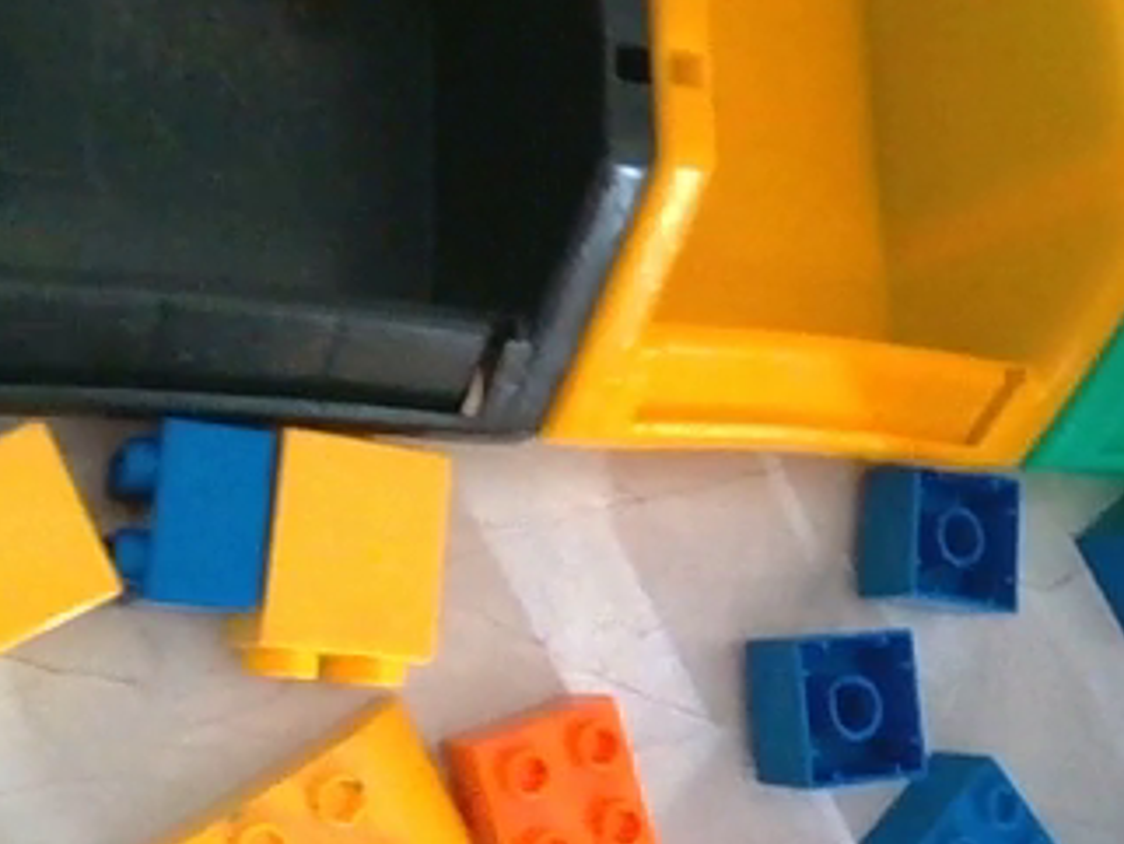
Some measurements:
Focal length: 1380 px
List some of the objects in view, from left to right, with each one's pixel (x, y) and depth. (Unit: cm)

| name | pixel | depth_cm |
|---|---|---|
| blue toy block | [208, 488] | 23.6 |
| yellow toy block | [358, 527] | 24.6 |
| blue toy block | [824, 709] | 29.1 |
| blue toy block | [936, 537] | 31.2 |

